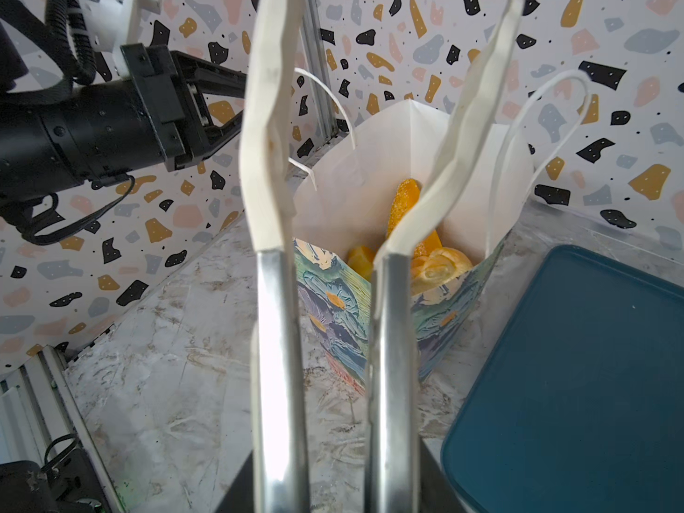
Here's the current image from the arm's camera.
What distance is the paper bag seen at (335, 308) from the camera at?
(A) 10.6 inches
(B) 18.0 inches
(C) 6.2 inches
(A) 10.6 inches
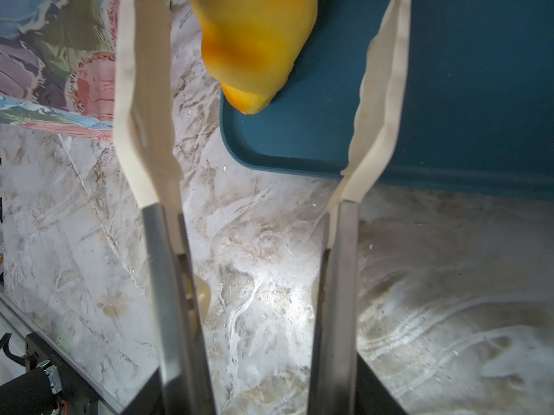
What distance is the small roll seen at (256, 54) from the camera at?
(A) 1.3 inches
(B) 4.4 inches
(C) 0.7 inches
(D) 2.4 inches
(B) 4.4 inches
